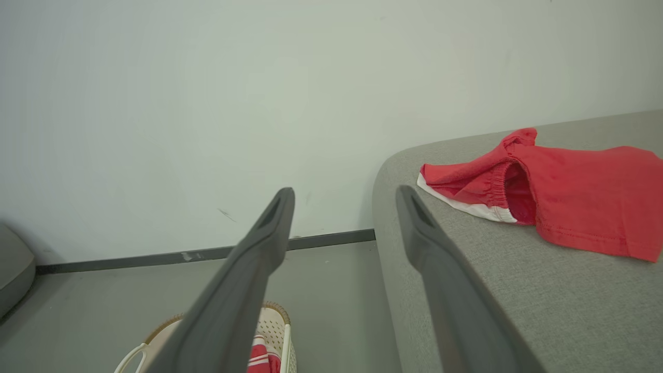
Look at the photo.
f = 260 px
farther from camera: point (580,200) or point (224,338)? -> point (580,200)
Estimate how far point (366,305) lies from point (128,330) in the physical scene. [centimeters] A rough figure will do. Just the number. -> 65
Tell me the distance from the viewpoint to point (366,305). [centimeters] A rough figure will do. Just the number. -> 62
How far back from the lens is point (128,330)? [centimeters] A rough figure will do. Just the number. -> 67
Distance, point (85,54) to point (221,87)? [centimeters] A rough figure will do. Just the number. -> 30
